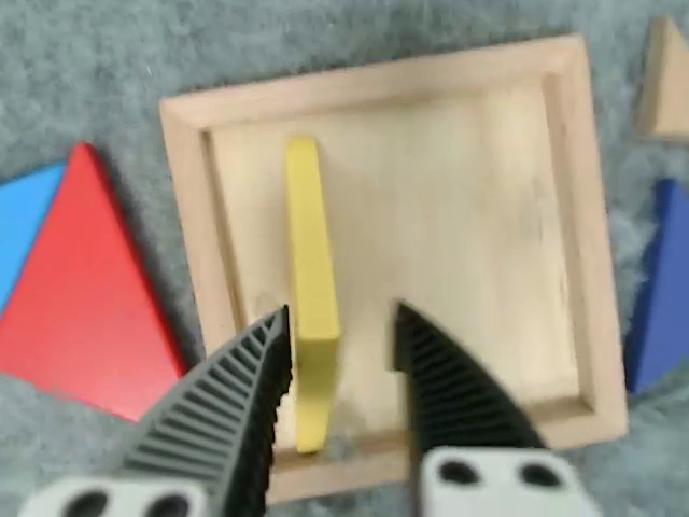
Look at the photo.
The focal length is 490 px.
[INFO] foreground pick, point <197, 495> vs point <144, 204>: point <197, 495>
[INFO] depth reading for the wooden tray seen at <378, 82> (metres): 0.112
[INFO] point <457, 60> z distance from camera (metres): 0.112
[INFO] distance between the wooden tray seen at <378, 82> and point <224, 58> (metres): 0.038
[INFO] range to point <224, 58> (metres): 0.118
